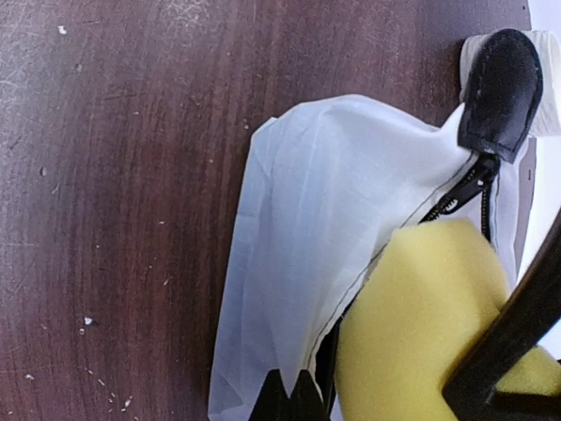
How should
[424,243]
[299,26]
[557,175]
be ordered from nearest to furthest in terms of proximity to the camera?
[424,243] < [299,26] < [557,175]

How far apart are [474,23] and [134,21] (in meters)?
0.315

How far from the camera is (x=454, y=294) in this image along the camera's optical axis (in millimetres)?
67

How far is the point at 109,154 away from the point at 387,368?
0.125m

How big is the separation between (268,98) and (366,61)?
2.91 inches

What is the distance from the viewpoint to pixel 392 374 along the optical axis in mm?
81

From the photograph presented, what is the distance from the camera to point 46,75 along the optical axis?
9.4 cm

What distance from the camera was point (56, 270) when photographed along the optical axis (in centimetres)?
10.6

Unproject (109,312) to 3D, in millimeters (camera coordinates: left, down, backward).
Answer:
(74, 44, -119)

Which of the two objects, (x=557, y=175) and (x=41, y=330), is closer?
(x=41, y=330)

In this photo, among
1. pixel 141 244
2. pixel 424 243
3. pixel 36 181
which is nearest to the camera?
pixel 424 243

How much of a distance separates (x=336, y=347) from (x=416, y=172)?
0.220ft

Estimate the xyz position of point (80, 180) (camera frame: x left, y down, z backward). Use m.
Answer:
(0.079, -0.012, -0.108)

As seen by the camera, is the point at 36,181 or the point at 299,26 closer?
the point at 36,181

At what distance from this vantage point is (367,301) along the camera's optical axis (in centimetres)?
9.2

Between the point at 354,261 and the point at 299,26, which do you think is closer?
the point at 354,261

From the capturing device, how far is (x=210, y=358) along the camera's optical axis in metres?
0.146

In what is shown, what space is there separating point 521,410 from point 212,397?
0.144 metres

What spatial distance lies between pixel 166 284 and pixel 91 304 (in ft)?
0.115

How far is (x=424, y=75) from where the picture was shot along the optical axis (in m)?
0.204

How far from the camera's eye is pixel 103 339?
0.118 m

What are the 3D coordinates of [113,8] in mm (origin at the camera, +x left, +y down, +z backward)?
(71, -85, -103)

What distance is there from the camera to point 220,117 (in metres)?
0.135
